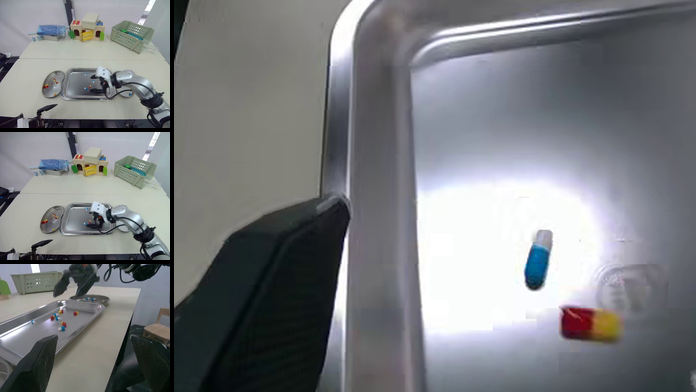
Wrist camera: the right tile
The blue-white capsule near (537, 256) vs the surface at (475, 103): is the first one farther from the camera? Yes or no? no
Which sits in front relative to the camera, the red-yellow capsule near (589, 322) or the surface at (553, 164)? The red-yellow capsule near (589, 322), by the look of it.
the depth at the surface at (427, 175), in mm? Close to 216 mm.
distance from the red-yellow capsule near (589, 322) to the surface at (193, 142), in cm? Close to 18.4 cm.
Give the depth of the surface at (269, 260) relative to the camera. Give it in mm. Somewhere near 71 mm.
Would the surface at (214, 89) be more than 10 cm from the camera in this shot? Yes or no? yes
